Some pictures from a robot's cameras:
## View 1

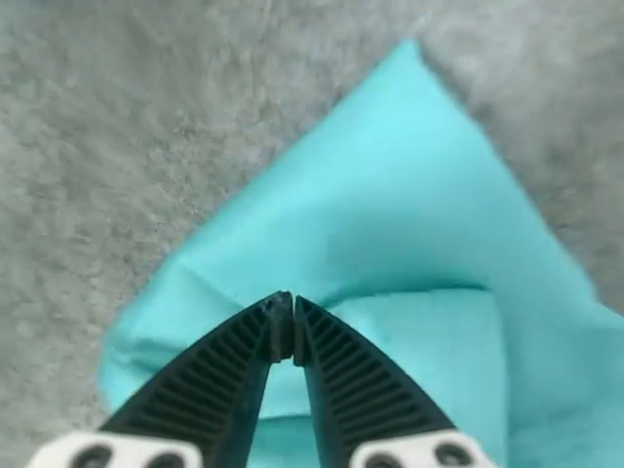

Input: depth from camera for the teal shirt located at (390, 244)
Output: The camera is 13.5cm from the teal shirt located at (390, 244).
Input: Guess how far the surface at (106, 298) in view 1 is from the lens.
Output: The camera is 16.5cm from the surface at (106, 298) in view 1.
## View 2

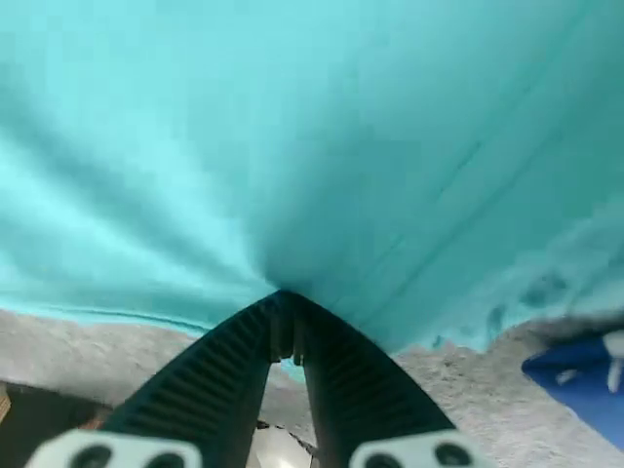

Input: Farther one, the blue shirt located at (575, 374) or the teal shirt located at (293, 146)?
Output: Looks like the blue shirt.
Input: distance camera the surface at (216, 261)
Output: Somewhere near 13.5cm.
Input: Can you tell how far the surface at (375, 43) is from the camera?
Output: Estimated at 8.6cm.
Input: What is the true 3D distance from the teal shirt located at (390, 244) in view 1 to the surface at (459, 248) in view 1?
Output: 2.2cm or so.
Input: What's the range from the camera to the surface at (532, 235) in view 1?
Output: 13.7cm.
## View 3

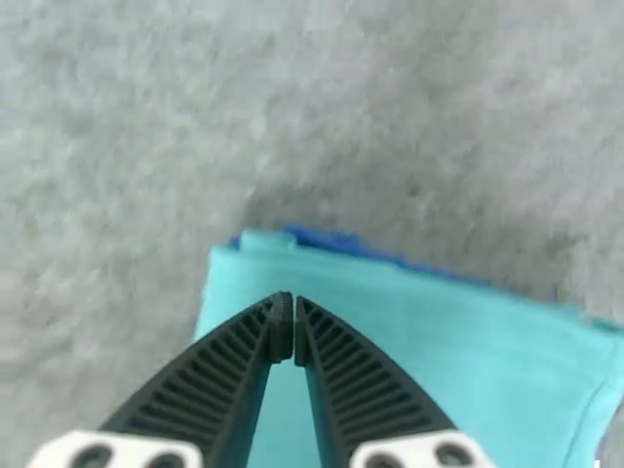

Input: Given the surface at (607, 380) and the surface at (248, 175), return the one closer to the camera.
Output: That would be the surface at (607, 380).
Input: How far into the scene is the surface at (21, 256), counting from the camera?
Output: The camera is 15.9cm from the surface at (21, 256).
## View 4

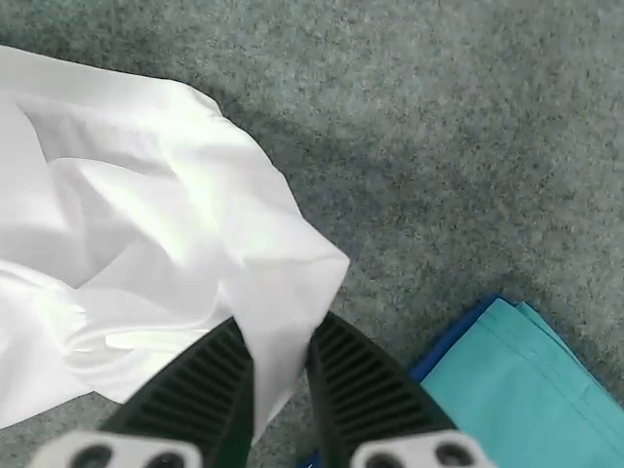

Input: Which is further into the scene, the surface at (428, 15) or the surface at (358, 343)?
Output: Probably the surface at (428, 15).
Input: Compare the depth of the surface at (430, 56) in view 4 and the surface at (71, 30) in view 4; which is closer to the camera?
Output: The surface at (71, 30) in view 4, it seems.
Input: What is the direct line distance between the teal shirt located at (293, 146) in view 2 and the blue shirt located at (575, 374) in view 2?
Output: Roughly 10.2cm.
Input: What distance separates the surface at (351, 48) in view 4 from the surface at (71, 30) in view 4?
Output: Best guess: 14.2cm.
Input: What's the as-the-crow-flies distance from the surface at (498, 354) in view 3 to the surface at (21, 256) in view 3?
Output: About 16.9cm.
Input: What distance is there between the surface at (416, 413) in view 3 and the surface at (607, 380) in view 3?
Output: approx 9.2cm
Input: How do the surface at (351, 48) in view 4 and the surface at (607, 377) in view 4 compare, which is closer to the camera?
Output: The surface at (351, 48) in view 4, by the look of it.
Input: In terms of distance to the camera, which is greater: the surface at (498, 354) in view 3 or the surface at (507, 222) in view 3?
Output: The surface at (507, 222) in view 3, I'd say.
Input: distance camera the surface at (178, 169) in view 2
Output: About 11.3cm from the camera.
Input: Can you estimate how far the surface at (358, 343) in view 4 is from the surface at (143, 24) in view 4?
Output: It's about 20.0cm.
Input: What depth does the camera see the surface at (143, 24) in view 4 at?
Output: 22.2cm, roughly.
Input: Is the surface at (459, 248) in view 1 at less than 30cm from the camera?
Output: Yes.
